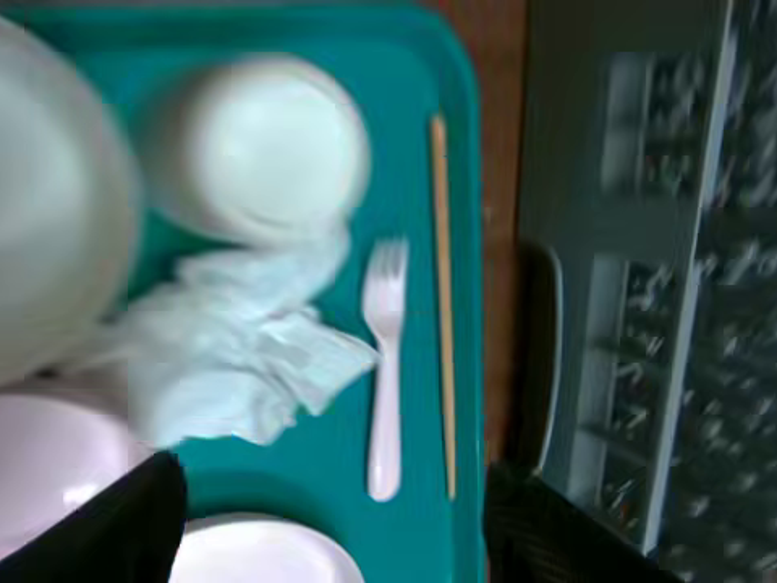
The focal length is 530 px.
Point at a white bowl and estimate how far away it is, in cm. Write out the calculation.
Position in the image: (261, 154)
Endpoints: (259, 55), (259, 245)
Apparent span = 245 - 55 = 190 px
Physical span ≈ 5.7 cm
Distance from the camera = focal length * physical span / apparent span = 530 * 5.7 / 190 = 15.9 cm
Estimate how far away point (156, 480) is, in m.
0.08
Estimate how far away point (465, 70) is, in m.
0.26
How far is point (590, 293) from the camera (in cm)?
29.0
